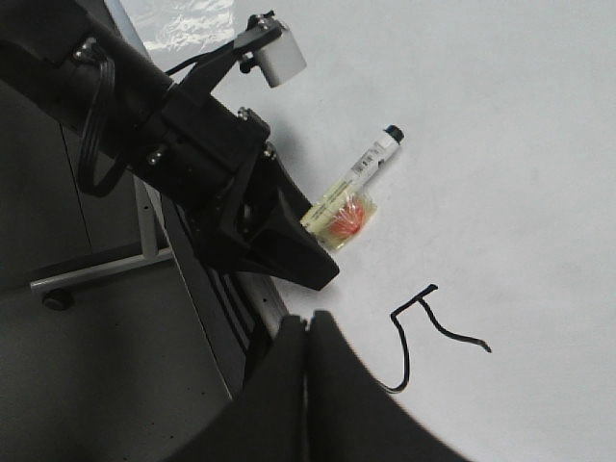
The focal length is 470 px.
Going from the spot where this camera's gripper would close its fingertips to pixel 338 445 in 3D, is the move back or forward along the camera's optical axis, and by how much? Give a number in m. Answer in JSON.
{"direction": "back", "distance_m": 0.054}

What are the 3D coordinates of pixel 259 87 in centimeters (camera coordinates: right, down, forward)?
(-4.9, -12.4, 43.8)

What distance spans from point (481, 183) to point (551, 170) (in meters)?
0.039

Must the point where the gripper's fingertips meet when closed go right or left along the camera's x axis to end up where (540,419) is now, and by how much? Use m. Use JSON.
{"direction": "right", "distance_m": 0.116}

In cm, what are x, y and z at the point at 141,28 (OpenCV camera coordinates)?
(-19.9, -22.6, 55.8)

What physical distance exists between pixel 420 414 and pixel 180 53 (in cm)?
42.7

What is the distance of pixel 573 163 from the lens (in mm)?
270

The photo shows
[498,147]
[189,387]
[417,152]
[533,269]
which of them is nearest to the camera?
[533,269]

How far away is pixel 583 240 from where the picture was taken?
0.839ft

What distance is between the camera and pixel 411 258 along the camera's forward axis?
30.6 cm

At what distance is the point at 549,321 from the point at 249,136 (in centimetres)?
19.5

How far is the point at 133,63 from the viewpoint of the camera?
25.3 centimetres

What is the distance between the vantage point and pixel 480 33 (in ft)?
1.064

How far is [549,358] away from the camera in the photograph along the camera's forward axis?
24.9cm

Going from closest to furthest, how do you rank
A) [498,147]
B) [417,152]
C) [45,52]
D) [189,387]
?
[45,52], [498,147], [417,152], [189,387]

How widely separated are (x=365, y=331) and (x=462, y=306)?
6.5 centimetres

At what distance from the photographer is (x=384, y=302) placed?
0.308 metres

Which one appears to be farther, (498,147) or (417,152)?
(417,152)

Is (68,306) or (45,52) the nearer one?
(45,52)

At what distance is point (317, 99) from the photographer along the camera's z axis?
392mm

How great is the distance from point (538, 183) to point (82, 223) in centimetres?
121.9

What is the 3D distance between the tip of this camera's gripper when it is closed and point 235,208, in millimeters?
159

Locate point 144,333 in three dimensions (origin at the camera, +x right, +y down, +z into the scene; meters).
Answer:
(-0.466, 0.314, 1.321)

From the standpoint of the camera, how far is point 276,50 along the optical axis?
267mm

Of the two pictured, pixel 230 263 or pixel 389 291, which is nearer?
pixel 230 263

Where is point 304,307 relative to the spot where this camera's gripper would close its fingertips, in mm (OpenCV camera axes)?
(-6, 30, 221)

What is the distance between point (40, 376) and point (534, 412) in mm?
1311
